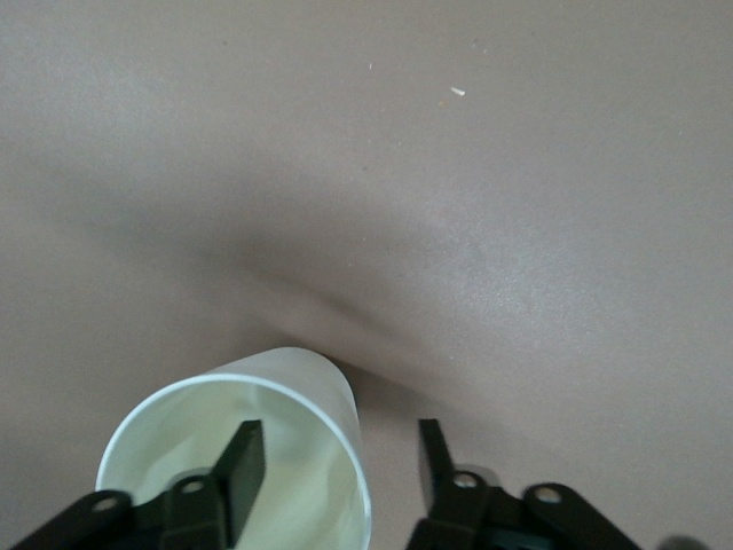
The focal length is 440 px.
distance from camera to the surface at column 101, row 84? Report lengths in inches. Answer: Roughly 7.6 in
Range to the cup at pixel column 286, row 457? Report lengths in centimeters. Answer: Roughly 19.2 cm
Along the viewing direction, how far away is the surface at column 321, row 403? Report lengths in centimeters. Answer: Roughly 12.3 cm
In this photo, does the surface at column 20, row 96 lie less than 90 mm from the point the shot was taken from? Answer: No
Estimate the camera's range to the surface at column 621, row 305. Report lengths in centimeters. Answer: Roughly 19.0 cm
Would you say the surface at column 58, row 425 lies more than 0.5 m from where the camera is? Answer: No
